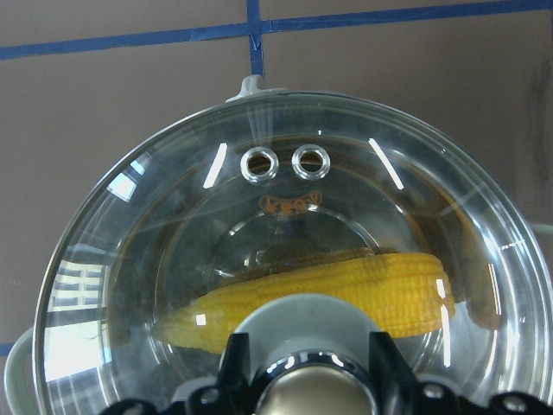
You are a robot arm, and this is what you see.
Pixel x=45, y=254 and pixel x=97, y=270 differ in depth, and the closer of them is pixel x=97, y=270.
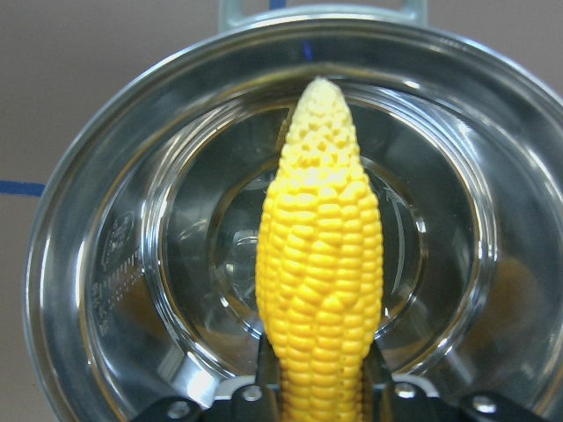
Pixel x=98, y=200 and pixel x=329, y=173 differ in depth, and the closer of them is pixel x=329, y=173.
